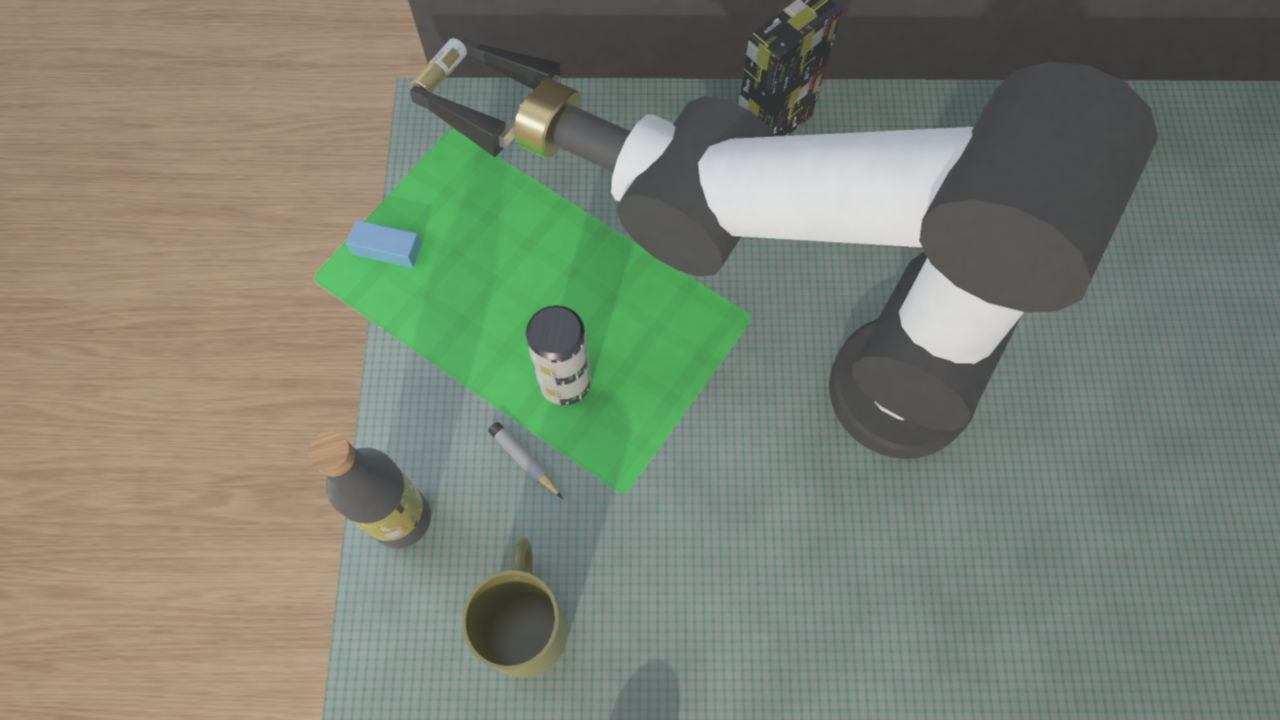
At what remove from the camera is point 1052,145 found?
0.570 metres

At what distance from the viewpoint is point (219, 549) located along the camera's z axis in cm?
156.8

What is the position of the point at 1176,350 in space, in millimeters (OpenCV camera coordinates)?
(556, -10, 990)

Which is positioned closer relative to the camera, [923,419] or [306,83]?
[923,419]

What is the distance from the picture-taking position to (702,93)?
3.630 feet

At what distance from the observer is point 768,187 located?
0.745 m

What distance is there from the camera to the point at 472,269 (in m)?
1.022

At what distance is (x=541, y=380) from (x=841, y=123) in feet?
1.541

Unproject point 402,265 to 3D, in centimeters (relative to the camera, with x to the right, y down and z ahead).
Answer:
(-25.4, -10.1, 102.3)

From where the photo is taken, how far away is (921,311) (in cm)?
75.7

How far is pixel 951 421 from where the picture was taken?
2.714 feet

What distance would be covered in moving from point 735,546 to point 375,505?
341mm

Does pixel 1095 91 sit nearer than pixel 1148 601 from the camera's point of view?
Yes

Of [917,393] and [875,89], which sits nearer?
[917,393]

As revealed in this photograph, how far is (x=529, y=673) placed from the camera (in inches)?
32.69

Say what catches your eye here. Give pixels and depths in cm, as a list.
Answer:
- marker (522,457): 93.1 cm
- mug (515,620): 88.5 cm

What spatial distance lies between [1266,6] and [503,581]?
1186mm

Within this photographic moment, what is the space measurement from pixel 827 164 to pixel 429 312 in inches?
18.78
